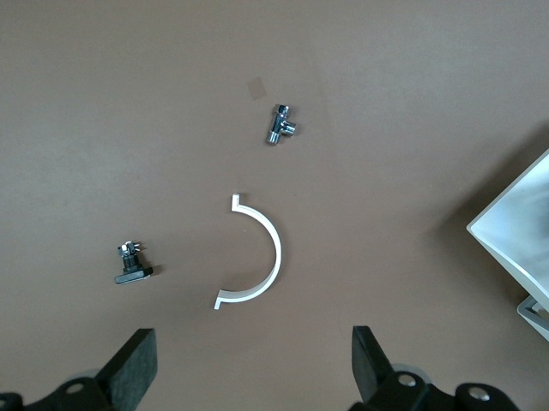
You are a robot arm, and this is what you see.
Left or right of the claw is the small metal fitting @ (x=280, y=124)?
right
Along the gripper's pointing direction, would the small metal fitting @ (x=280, y=124) lie beyond a 9 inches advance? True or false?
true
you need to point at the small metal fitting @ (x=280, y=124) - up or down in your camera picture?
up
